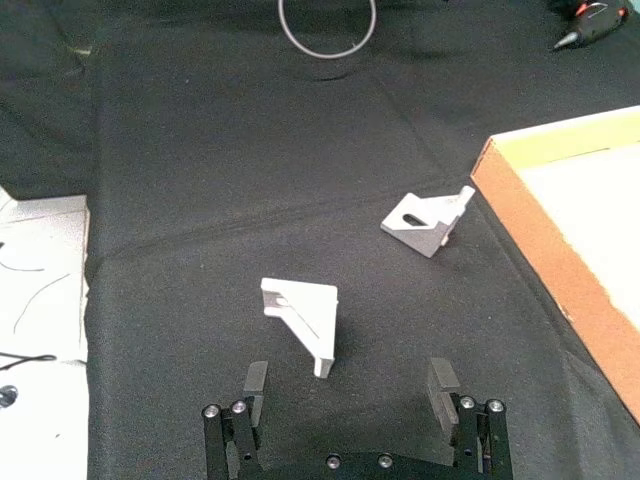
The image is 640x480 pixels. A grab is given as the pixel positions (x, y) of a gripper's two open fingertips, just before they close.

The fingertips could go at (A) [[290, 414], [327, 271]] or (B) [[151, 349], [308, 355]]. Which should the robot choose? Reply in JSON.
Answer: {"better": "A", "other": "finger_hits_object"}

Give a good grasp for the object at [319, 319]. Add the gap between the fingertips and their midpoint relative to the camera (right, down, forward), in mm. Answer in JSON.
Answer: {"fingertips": [[253, 336], [360, 312]], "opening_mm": 62, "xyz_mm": [-6, 47, 222]}

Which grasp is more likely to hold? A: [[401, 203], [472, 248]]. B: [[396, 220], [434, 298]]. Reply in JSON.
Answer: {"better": "A", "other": "slips"}

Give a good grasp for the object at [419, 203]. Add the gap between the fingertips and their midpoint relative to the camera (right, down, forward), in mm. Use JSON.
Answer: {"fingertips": [[395, 201], [478, 250]], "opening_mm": 63, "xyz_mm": [77, -10, 261]}

